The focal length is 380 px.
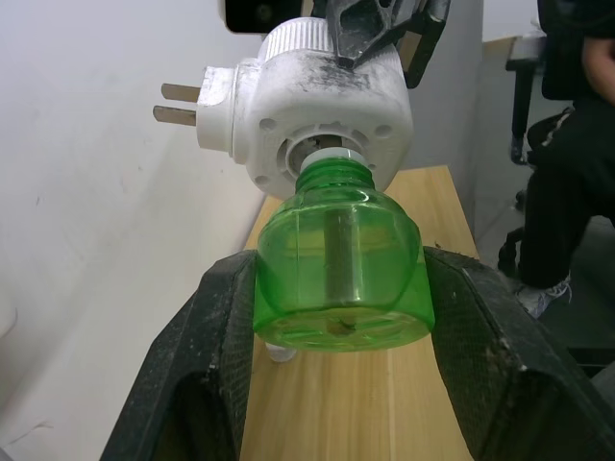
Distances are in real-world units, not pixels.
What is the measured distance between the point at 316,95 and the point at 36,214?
23.0 cm

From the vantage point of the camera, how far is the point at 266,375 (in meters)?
0.343

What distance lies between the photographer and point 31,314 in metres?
0.232

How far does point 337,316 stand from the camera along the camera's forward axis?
0.081 m

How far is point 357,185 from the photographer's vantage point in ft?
0.319

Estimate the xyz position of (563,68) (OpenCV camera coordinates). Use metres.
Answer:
(0.589, -0.366, 0.863)

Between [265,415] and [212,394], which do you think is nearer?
[212,394]

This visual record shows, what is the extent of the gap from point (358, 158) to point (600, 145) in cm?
102.5

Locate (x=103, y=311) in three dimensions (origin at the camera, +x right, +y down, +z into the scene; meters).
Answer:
(-0.154, 0.063, 0.286)

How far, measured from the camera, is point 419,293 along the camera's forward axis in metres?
0.084

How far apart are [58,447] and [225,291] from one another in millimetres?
251

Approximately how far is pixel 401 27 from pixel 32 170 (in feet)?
0.813

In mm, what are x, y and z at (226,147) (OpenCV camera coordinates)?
(-26, -26, 121)

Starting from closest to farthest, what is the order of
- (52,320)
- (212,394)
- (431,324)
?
1. (212,394)
2. (431,324)
3. (52,320)

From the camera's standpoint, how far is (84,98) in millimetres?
296

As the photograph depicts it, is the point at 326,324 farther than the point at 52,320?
No

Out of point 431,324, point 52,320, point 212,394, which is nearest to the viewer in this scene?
point 212,394

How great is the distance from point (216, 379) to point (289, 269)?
0.106 feet

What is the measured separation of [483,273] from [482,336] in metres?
0.015

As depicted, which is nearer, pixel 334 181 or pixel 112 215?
pixel 334 181

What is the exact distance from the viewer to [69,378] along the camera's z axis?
0.824ft

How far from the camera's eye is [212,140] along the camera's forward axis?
11.9 cm

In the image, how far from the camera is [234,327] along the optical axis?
0.224ft
